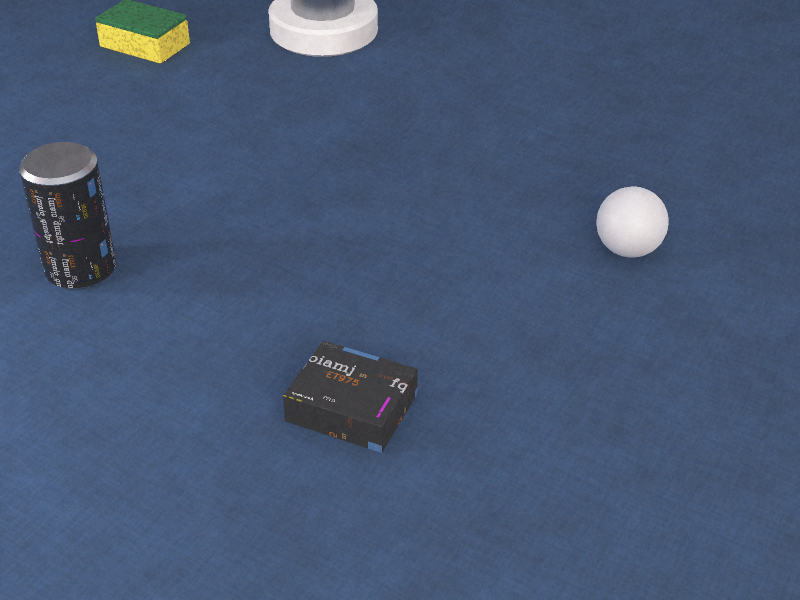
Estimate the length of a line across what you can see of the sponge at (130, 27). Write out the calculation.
Physical span ≈ 11.3 cm
Opposite edges: (95, 18), (188, 43)
Span in pixels = √((188 - 95)² + (43 - 18)²) = 96 px
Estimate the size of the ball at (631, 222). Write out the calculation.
Physical span ≈ 6.5 cm
Opposite edges: (607, 247), (657, 197)
Span in pixels = √((657 - 607)² + (247 - 197)²) = 71 px
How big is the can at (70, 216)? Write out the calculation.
Physical span ≈ 13.3 cm
Opposite edges: (53, 143), (87, 287)
Span in pixels = √((87 - 53)² + (287 - 143)²) = 148 px
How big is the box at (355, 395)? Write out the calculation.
Physical span ≈ 9.1 cm
Opposite edges: (296, 377), (405, 412)
Span in pixels = √((405 - 296)² + (412 - 377)²) = 114 px
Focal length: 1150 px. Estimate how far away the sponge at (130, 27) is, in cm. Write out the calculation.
Distance from the camera = focal length · physical span / span in pixels = 1150 · 11.3 / 96 = 135.4 cm
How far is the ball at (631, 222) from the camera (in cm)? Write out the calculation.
Distance from the camera = focal length · physical span / span in pixels = 1150 · 6.5 / 71 = 105.3 cm
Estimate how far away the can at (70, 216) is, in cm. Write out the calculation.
Distance from the camera = focal length · physical span / span in pixels = 1150 · 13.3 / 148 = 103.3 cm
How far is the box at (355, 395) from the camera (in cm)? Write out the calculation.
Distance from the camera = focal length · physical span / span in pixels = 1150 · 9.1 / 114 = 91.8 cm
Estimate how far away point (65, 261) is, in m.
1.031
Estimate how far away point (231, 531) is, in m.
0.845
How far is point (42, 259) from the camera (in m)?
1.045
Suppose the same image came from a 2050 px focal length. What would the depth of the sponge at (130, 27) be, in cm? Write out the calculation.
Distance from the camera = focal length · physical span / span in pixels = 2050 · 11.3 / 96 = 241.3 cm
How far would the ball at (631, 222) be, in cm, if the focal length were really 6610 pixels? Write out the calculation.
Distance from the camera = focal length · physical span / span in pixels = 6610 · 6.5 / 71 = 605.1 cm
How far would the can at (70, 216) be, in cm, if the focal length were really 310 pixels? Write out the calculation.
Distance from the camera = focal length · physical span / span in pixels = 310 · 13.3 / 148 = 27.9 cm
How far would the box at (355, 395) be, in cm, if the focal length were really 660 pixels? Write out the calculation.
Distance from the camera = focal length · physical span / span in pixels = 660 · 9.1 / 114 = 52.7 cm
